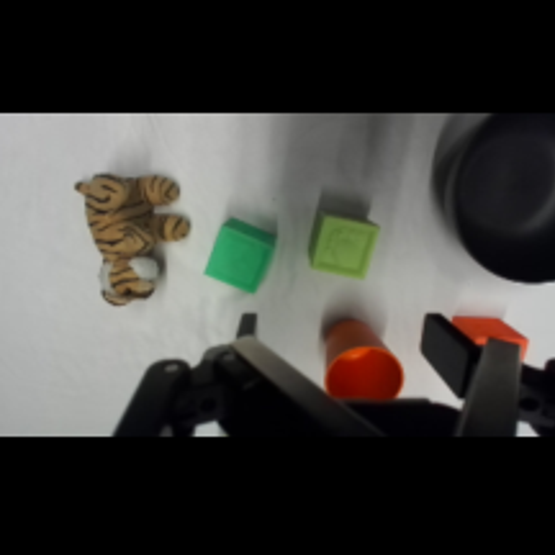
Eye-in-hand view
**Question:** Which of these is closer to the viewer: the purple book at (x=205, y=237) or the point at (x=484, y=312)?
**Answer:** Not in view

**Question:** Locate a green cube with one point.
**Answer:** (x=240, y=255)

